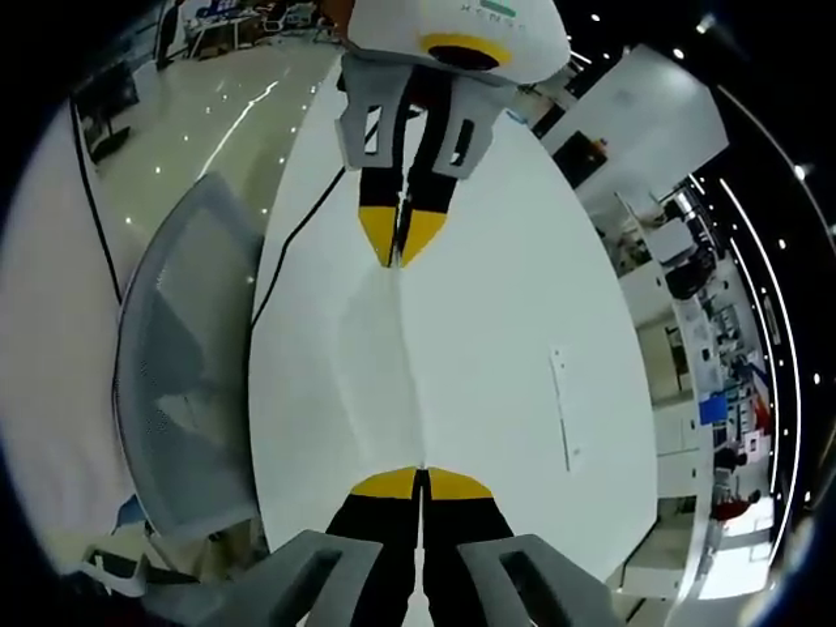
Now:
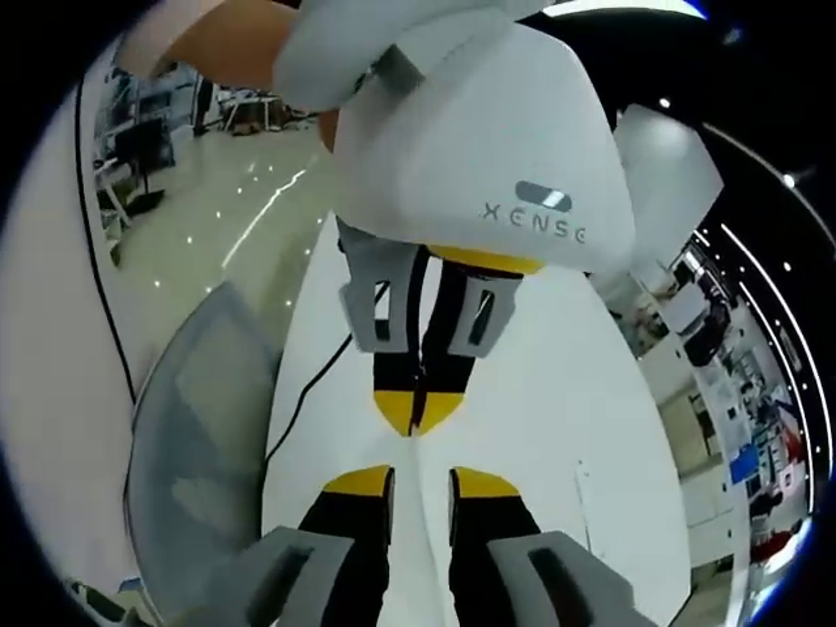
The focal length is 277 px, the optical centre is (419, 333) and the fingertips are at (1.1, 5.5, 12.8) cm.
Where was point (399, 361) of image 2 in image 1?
[384, 177]
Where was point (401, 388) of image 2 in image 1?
[385, 204]
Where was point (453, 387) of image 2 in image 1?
[436, 207]
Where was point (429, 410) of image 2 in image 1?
[412, 232]
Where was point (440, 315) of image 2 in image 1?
[427, 142]
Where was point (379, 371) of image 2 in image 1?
[365, 188]
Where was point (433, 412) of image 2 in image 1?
[417, 234]
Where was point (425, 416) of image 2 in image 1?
[408, 238]
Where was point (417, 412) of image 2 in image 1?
[400, 232]
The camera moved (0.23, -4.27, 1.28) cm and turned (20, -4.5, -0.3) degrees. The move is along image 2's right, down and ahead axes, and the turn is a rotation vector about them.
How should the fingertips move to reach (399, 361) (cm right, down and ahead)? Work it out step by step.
Match in image 1: (384, 177)
Lens distortion: too large to triangulate
Depth ≈ 13.7 cm
Right of the camera = (x - centre x) · depth / focal length = (399 - 419) · 13.7 / 277 = -1.0 cm
Down from the camera = (y - centre y) · depth / focal length = (361 - 333) · 13.7 / 277 = 1.4 cm
From the fingertips = (right, down, depth) - fingertips = (-1.0, 1.4, 13.7) - (1.1, 5.5, 12.8) = (-2.1, -4.1, 0.9) cm
Is that point where the fingertips would close? no
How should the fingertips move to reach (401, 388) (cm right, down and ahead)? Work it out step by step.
Match in image 1: (385, 204)
Lens distortion: too large to triangulate
Depth ≈ 14.4 cm
Right of the camera = (x - centre x) · depth / focal length = (401 - 419) · 14.4 / 277 = -0.9 cm
Down from the camera = (y - centre y) · depth / focal length = (388 - 333) · 14.4 / 277 = 2.9 cm
From the fingertips = (right, down, depth) - fingertips = (-0.9, 2.9, 14.4) - (1.1, 5.5, 12.8) = (-2.0, -2.6, 1.6) cm
Is that point where the fingertips would close? no
